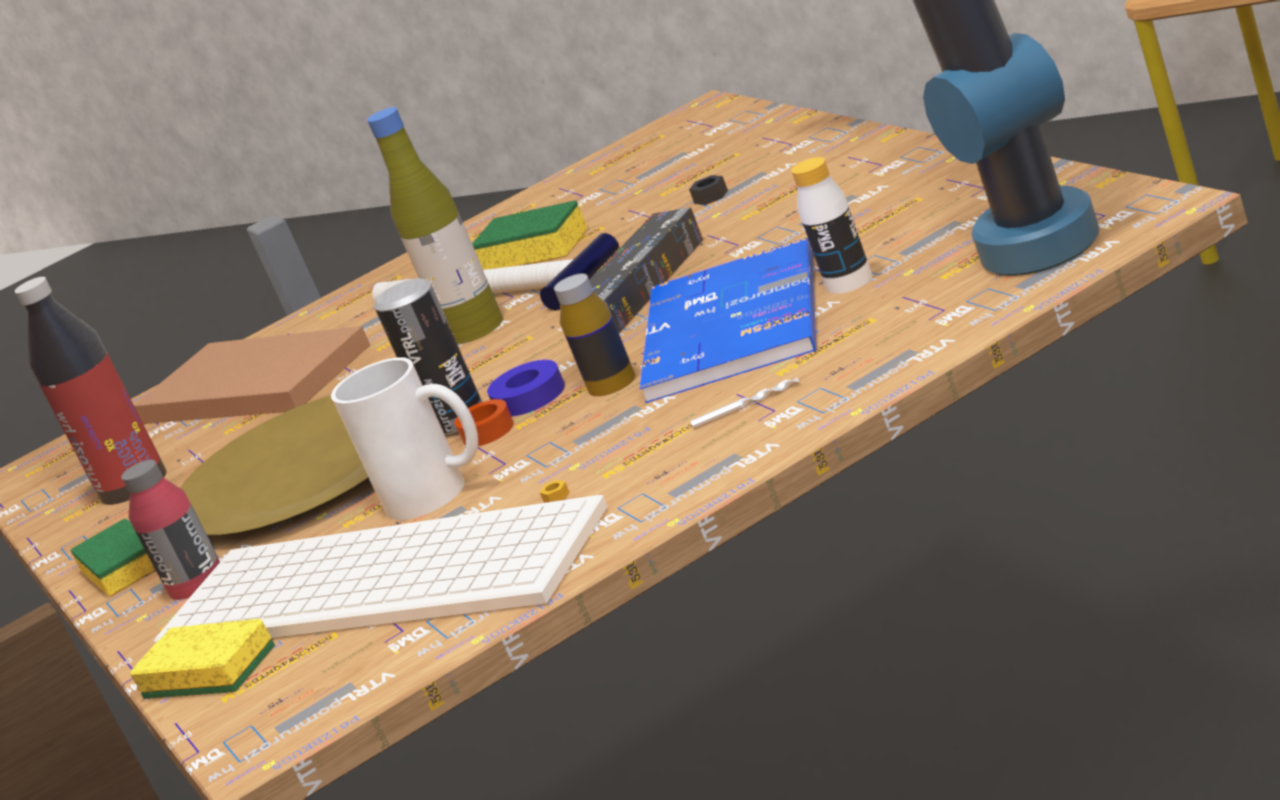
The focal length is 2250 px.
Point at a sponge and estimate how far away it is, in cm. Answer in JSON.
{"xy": [202, 659], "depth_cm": 168.8}
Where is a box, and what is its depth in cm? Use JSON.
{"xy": [646, 262], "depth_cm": 208.5}
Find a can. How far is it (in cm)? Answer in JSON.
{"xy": [427, 344], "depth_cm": 192.8}
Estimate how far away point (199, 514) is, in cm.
198.3
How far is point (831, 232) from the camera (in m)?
1.91
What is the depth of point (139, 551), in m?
1.93
